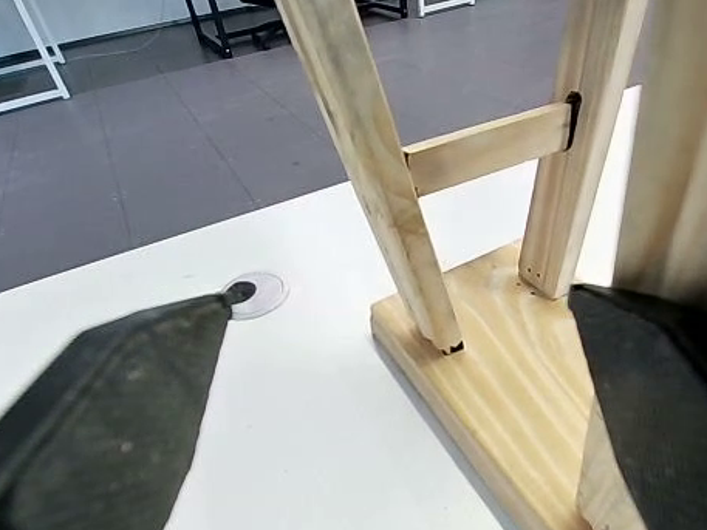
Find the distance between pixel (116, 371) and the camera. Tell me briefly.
Pixel (116, 371) sits 6.3 centimeters from the camera.

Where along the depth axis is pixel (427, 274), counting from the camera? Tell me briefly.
The image puts pixel (427, 274) at a depth of 22.4 centimeters.

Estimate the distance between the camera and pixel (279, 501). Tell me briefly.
The camera's distance to pixel (279, 501) comes out to 23.9 centimeters.

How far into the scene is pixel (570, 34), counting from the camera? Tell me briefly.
The camera sees pixel (570, 34) at a depth of 21.9 centimeters.

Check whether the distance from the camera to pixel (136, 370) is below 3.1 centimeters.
no

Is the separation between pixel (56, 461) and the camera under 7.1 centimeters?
yes

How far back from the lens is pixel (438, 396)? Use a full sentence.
As far as I can tell, pixel (438, 396) is 24.9 centimeters from the camera.

